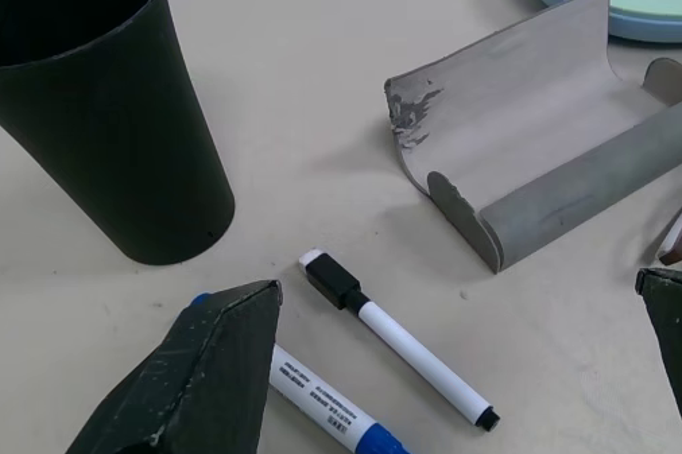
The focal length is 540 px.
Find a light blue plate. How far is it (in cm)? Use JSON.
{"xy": [654, 30], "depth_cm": 31.6}
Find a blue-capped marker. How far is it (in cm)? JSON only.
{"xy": [294, 380], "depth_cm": 19.2}
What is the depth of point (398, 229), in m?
0.25
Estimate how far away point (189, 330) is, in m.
0.07
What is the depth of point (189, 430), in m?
0.06
